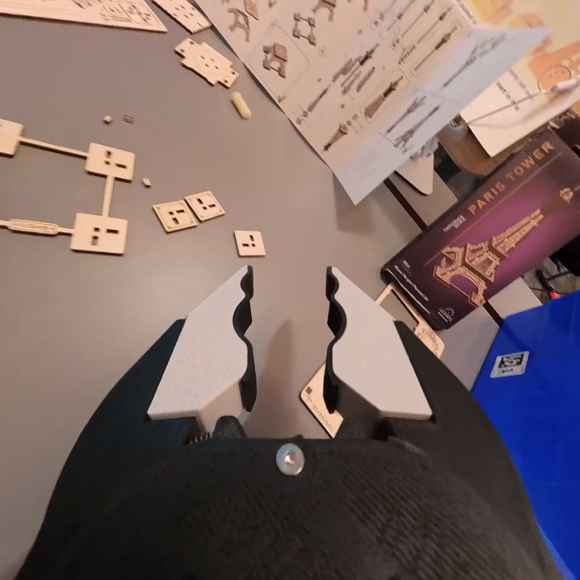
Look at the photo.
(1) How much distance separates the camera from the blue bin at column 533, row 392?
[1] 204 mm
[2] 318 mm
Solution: [1]
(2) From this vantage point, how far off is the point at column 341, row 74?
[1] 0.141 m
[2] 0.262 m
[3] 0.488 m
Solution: [2]
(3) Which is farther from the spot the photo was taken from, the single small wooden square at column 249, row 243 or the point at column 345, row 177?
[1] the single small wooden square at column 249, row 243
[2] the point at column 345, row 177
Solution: [2]
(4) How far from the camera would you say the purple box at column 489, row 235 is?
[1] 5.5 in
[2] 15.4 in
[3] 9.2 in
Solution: [3]
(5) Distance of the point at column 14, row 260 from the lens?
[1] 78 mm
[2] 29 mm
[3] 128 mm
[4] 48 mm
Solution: [3]
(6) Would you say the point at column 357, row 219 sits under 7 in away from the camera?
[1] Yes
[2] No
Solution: [2]
